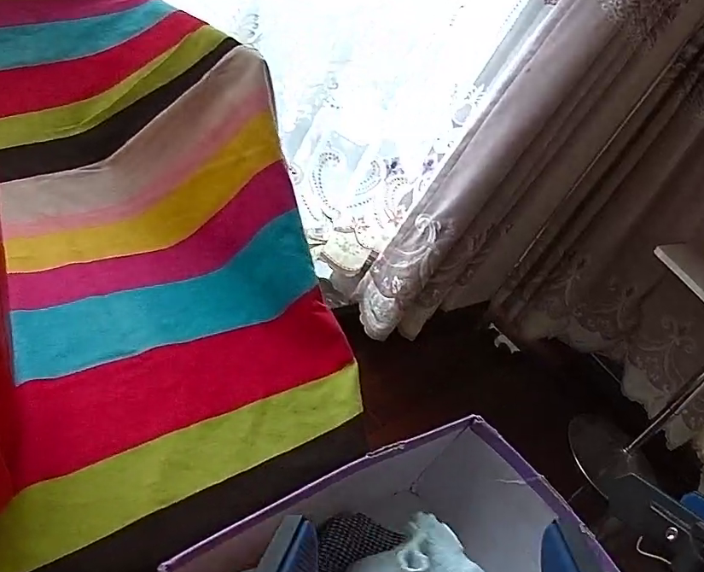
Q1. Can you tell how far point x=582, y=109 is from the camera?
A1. 117.1 cm.

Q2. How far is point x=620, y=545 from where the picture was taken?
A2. 127.6 cm.

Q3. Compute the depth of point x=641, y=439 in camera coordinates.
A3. 145.8 cm.

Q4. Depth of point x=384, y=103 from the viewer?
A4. 112.2 cm.

